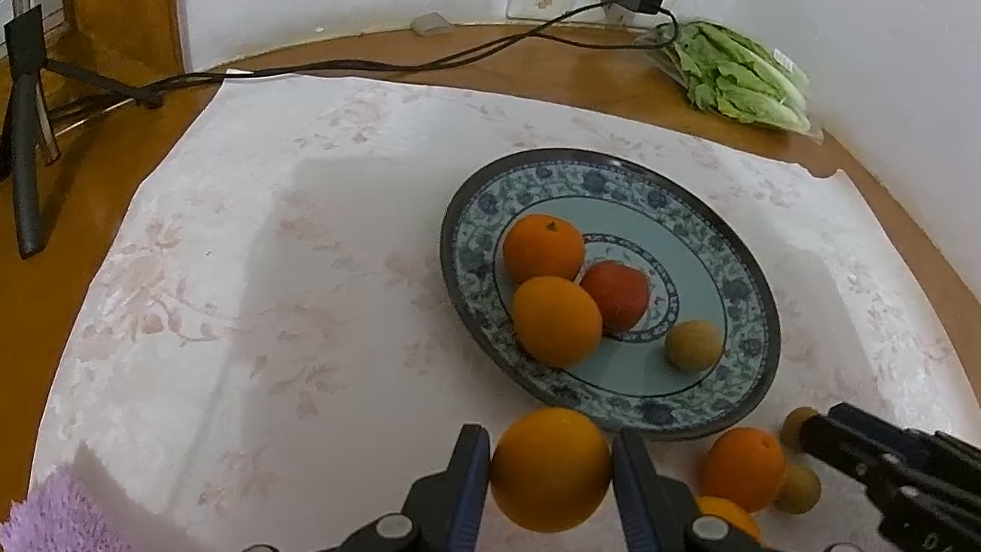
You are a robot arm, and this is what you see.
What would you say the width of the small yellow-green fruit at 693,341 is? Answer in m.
roughly 0.026 metres
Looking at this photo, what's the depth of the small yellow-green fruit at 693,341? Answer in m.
roughly 0.192 metres
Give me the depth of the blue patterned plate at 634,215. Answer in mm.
roughly 260 millimetres
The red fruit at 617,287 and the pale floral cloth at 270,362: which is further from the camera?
the red fruit
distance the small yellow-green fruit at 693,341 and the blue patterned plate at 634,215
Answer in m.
roughly 0.099 metres
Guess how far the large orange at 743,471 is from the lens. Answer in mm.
roughly 155 millimetres
